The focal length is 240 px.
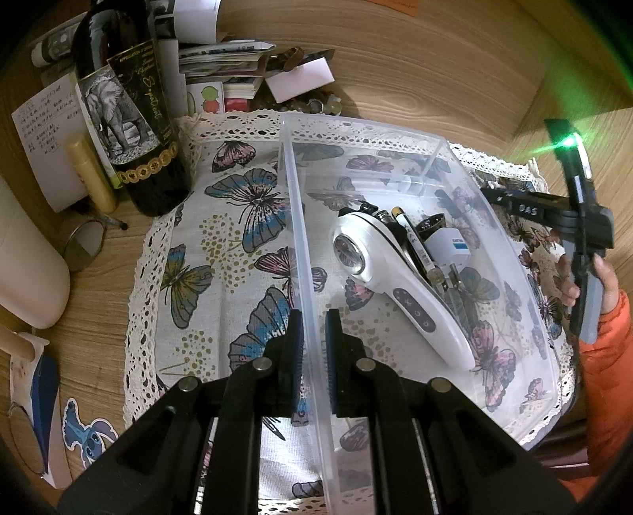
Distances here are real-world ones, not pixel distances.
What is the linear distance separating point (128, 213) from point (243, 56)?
195mm

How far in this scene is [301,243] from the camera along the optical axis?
11.0 centimetres

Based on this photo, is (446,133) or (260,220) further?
(446,133)

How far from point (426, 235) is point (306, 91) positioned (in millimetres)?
199

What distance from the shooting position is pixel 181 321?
150mm

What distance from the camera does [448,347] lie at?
0.144m

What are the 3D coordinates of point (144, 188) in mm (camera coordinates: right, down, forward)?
(-152, -59, 169)

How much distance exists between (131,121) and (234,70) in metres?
0.106

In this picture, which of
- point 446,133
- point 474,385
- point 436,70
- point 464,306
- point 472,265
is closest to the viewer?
point 474,385

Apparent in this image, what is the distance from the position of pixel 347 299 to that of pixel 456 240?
10.0 cm

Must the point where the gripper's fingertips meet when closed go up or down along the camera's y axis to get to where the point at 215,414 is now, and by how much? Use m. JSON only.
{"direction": "down", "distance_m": 0.018}

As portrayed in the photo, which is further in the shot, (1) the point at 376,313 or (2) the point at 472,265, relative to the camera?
(2) the point at 472,265

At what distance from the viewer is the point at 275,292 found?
17.2 cm

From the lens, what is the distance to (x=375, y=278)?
0.524 feet

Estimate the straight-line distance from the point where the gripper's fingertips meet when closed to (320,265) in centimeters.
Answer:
6.4

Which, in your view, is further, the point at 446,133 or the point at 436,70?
the point at 446,133

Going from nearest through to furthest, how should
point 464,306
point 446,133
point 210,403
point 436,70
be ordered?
point 210,403 → point 464,306 → point 436,70 → point 446,133

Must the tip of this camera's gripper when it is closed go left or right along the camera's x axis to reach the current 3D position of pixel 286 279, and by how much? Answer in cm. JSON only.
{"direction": "left", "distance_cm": 2.2}

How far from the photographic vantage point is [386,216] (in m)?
0.193

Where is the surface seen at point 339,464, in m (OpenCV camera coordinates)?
(0.015, 0.134, 0.113)

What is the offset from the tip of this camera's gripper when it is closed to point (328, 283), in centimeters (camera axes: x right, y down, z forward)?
(0.9, -1.5, 5.1)

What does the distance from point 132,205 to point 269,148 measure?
0.165 metres

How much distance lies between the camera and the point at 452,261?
0.568 ft

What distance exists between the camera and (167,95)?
0.152 meters

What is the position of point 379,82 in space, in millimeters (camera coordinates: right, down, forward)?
(94, -257, 285)

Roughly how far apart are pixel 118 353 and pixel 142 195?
0.453ft

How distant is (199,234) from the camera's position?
189mm
